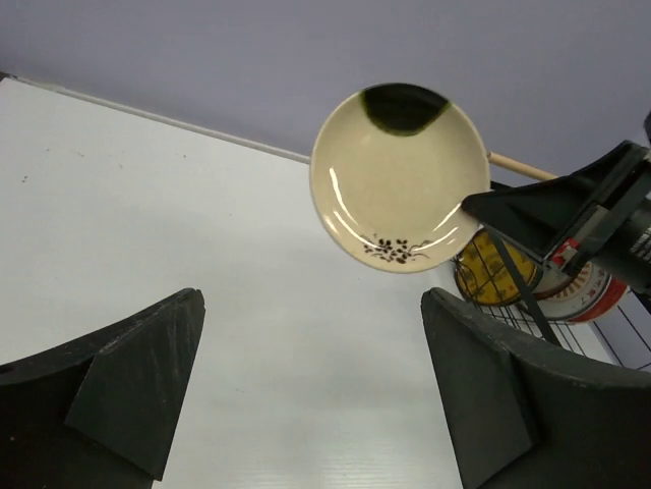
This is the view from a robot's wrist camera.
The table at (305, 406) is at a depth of 17.6 in.
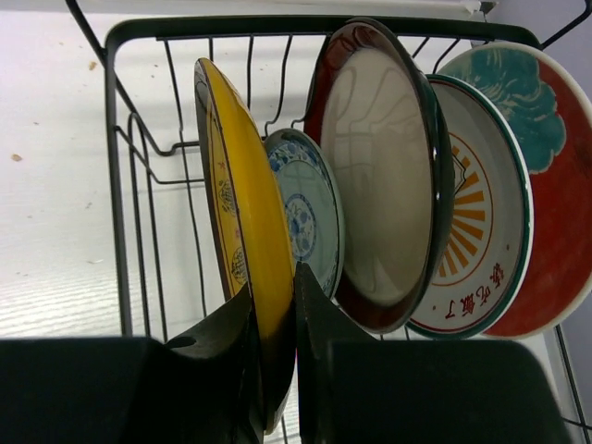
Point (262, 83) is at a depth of 15.2 in.
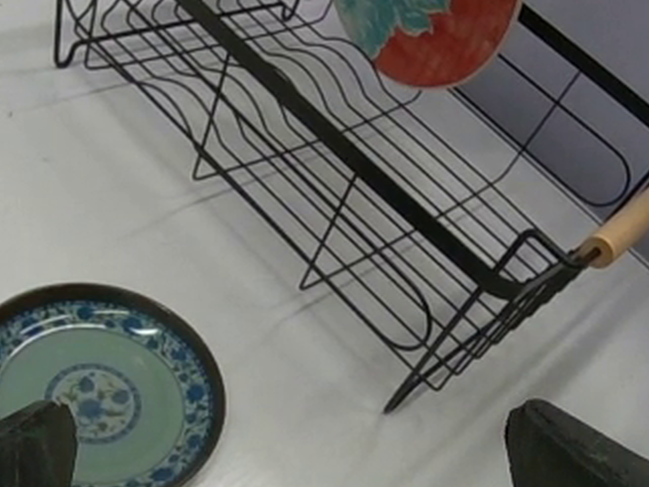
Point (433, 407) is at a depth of 21.6 in.
